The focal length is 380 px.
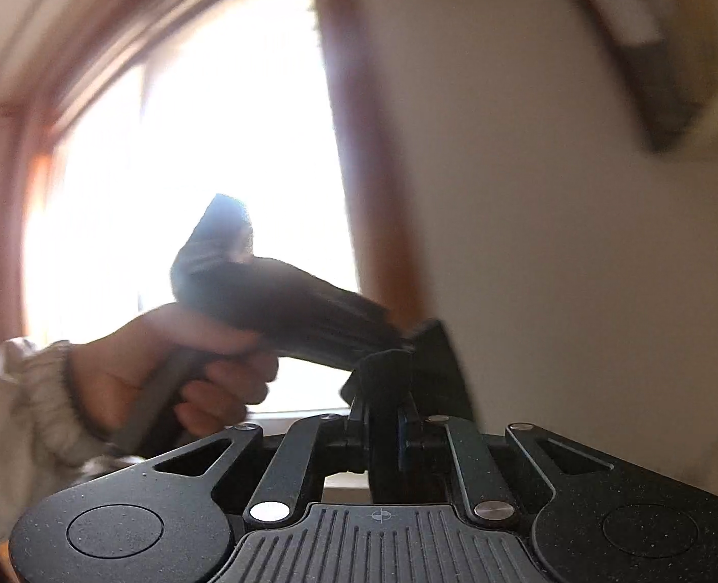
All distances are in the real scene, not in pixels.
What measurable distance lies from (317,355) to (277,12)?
2.891 ft

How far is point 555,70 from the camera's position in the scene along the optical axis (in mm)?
397

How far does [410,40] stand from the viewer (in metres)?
0.485

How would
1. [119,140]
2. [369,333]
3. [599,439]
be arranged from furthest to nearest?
[119,140] > [599,439] > [369,333]

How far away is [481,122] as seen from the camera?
44.0 centimetres

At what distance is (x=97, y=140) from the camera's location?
3.467ft

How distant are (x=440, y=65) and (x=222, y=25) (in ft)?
2.351

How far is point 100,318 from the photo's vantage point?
39.36 inches

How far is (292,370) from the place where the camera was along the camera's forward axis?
690 mm

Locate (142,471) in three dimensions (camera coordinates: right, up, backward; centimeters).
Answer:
(-4.5, -3.5, -6.2)

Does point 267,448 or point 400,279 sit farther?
point 400,279

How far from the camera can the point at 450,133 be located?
45.6cm

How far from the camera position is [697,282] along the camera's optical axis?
320 mm

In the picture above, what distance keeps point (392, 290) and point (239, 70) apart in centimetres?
67.8

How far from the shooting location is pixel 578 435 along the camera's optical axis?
37.7 centimetres

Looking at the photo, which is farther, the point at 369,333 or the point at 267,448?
the point at 369,333

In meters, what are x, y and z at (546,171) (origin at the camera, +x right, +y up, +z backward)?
(0.222, 0.148, -0.403)

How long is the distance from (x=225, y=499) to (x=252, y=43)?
37.90 inches

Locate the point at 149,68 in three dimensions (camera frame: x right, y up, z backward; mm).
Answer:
(-688, 724, -938)

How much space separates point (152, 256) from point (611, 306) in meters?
0.956

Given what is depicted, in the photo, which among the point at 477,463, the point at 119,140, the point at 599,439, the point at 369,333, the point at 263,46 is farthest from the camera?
the point at 119,140

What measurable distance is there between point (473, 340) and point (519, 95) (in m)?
0.326

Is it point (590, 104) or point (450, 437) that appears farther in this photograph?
point (590, 104)
